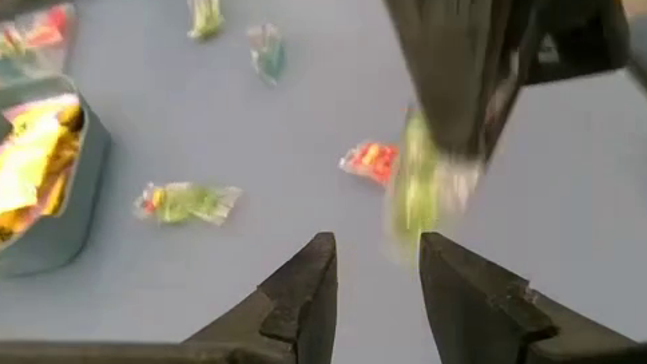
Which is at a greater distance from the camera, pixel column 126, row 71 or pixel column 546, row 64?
pixel column 126, row 71

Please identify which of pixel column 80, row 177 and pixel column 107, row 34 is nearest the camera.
pixel column 80, row 177

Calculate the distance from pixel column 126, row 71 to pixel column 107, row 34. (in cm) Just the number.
7.5

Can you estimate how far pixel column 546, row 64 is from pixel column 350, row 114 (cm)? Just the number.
17.3

